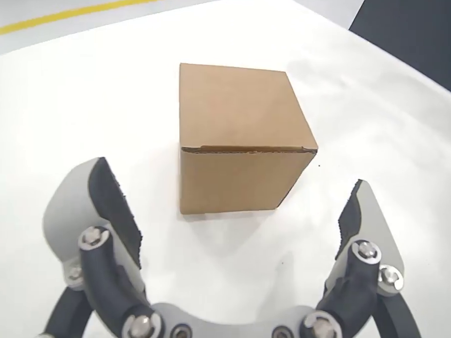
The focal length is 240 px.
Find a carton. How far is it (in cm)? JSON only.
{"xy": [240, 138], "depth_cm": 14.0}
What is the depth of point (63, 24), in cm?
142.8
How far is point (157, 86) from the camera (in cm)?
28.0
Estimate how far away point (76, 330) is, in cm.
7.2
